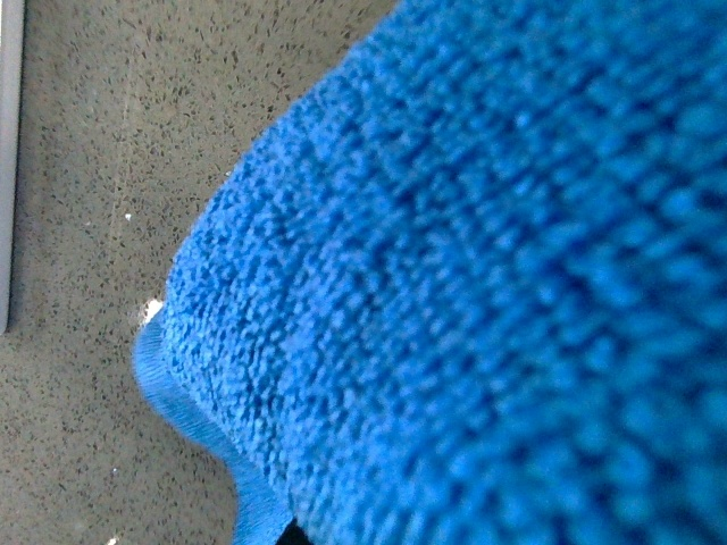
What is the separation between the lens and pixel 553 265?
0.250ft

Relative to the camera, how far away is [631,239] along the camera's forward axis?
7.1cm

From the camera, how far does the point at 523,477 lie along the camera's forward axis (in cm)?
6.5

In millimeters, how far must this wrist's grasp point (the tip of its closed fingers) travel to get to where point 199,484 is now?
185

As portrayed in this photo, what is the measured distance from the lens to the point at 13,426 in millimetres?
284

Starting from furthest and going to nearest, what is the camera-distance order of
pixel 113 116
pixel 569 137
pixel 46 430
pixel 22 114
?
pixel 46 430, pixel 22 114, pixel 113 116, pixel 569 137

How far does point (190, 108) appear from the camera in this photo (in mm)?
211

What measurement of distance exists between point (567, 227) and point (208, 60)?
0.619 feet

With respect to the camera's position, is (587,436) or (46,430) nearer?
(587,436)

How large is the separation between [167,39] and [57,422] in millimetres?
228

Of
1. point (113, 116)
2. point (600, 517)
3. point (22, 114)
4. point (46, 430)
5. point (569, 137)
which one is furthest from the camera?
point (46, 430)

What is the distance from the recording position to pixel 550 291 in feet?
0.248

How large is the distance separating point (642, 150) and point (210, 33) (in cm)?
19.4

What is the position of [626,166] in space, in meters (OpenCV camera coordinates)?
(0.044, -0.019, 0.074)

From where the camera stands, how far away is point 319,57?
0.185 m

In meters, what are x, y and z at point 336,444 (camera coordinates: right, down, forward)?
(-0.005, 0.031, 0.083)

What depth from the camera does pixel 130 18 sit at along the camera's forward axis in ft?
0.712

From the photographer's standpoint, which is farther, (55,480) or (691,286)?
(55,480)

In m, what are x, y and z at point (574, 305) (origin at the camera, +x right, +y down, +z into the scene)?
(0.034, 0.005, 0.073)

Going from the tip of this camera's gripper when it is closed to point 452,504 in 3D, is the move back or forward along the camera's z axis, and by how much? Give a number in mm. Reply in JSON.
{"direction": "back", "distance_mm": 34}

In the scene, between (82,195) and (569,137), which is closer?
(569,137)

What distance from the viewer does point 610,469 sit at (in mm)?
61

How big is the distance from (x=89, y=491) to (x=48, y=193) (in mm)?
175

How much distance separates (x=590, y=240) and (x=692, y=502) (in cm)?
4.0

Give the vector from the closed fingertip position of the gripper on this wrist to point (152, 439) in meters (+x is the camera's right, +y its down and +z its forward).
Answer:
(-0.122, 0.065, 0.143)

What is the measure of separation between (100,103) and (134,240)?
0.072m

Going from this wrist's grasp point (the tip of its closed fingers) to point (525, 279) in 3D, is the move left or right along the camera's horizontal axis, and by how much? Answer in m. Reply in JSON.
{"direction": "right", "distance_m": 0.020}
